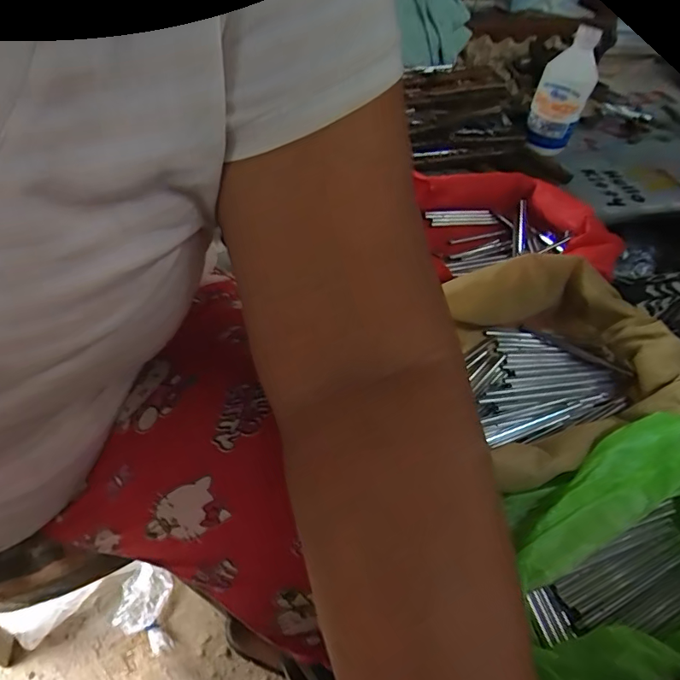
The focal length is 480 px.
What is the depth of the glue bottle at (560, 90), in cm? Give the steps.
Opposite edges: (596, 27), (535, 151)
True size ≈ 21.0 cm
Apparent size = √((596 - 535)² + (151 - 27)²) = 138 px
Distance from the camera = focal length × true size / apparent size = 480 × 21.0 / 138 = 73.0 cm
